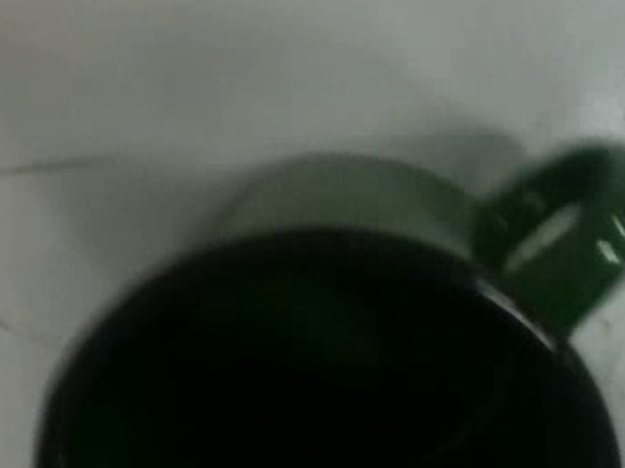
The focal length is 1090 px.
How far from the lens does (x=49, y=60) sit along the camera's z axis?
226mm

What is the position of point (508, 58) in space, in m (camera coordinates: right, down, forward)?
(0.039, -0.035, 0.214)

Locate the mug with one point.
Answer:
[343,441]

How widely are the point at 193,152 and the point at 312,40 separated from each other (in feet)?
0.111

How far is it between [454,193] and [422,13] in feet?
0.120

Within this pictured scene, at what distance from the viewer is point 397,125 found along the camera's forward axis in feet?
0.724

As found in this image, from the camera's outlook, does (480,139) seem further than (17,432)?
No

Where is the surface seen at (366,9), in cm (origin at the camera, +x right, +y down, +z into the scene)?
(1.1, -4.4, 21.5)

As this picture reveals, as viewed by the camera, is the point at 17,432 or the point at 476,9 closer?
the point at 476,9

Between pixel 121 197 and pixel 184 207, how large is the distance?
0.044 feet

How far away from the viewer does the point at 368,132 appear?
22.2cm

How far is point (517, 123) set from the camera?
8.56 inches

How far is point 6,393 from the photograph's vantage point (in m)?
0.249

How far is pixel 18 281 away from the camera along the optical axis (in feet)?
0.790

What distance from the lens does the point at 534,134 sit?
0.715 feet

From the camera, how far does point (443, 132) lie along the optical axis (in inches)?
8.66

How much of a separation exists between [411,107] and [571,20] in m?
0.035

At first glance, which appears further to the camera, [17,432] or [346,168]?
[17,432]
